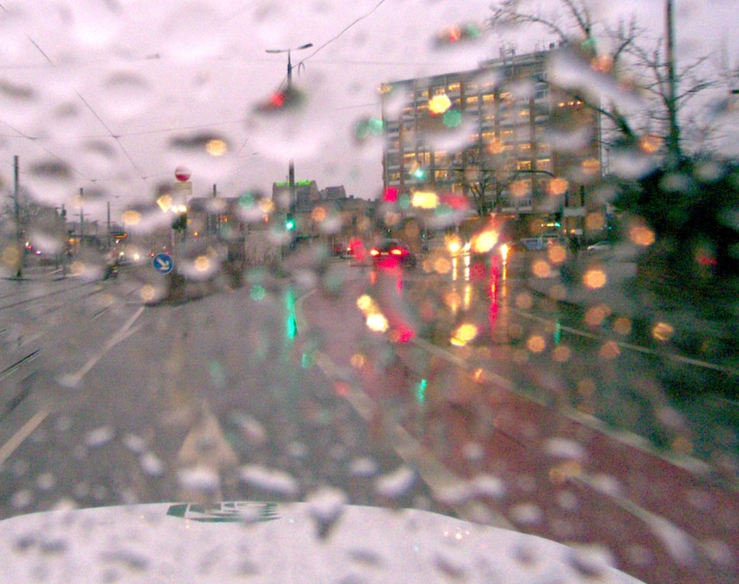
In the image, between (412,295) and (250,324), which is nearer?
(250,324)

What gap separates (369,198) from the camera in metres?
46.1

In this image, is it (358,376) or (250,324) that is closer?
(358,376)

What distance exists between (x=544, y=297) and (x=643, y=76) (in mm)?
16359

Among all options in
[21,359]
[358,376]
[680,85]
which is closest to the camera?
[358,376]

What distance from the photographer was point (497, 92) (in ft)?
103

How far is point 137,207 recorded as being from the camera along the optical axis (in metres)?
21.9

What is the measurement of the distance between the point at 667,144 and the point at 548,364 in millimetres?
21628

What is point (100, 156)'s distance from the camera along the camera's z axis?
2112 cm

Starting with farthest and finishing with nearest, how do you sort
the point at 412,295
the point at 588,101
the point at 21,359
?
the point at 412,295
the point at 588,101
the point at 21,359

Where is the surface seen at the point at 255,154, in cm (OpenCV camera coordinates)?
(-405, -466, 2262)

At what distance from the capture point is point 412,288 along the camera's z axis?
4650cm

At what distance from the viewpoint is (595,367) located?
385 inches

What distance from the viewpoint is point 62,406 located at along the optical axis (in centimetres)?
634

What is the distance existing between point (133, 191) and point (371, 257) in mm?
29488

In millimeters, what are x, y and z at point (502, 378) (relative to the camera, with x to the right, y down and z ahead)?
(1454, 997, 8764)

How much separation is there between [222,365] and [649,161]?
768 inches

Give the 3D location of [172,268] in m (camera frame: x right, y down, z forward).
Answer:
(-5.61, -0.62, 18.22)

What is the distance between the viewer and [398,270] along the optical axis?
4640 cm

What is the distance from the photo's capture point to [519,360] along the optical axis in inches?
401

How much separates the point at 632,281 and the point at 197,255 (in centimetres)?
1582

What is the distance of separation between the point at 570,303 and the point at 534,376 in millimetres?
12007
